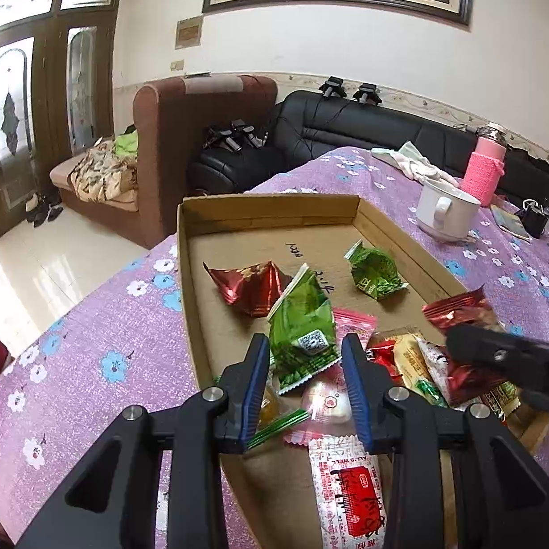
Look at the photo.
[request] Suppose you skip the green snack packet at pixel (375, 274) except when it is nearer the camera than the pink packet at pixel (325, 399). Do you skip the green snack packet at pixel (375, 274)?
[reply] Yes.
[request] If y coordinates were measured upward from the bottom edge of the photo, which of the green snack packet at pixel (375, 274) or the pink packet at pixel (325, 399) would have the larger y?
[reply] The green snack packet.
